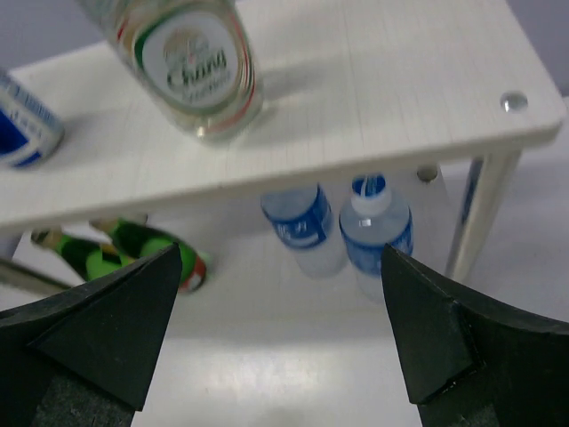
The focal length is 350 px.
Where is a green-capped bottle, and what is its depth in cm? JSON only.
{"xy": [93, 260], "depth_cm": 41.6}
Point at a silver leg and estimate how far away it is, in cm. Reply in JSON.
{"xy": [492, 169], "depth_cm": 20.4}
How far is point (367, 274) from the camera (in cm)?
33.7
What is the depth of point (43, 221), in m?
0.236
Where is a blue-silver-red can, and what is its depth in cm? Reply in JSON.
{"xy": [32, 131], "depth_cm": 24.5}
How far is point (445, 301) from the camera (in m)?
0.086
